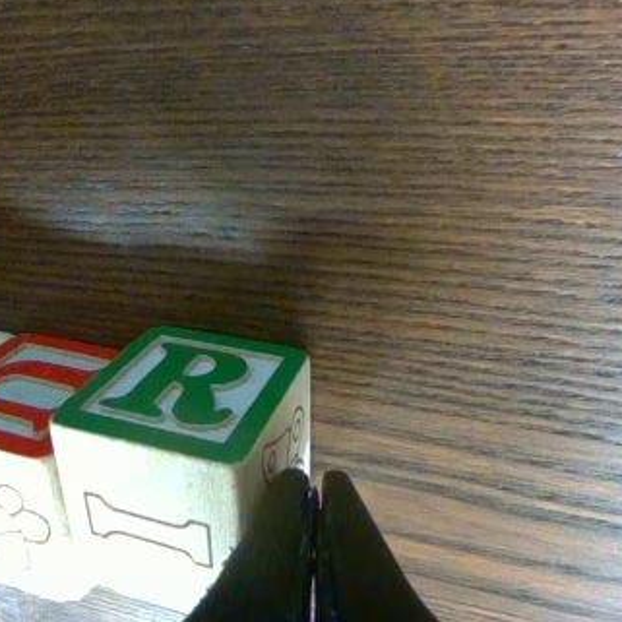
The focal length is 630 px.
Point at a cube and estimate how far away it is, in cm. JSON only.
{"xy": [185, 425], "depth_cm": 8.7}
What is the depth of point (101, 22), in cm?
9.4
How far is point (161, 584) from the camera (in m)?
0.092
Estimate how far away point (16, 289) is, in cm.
12.0
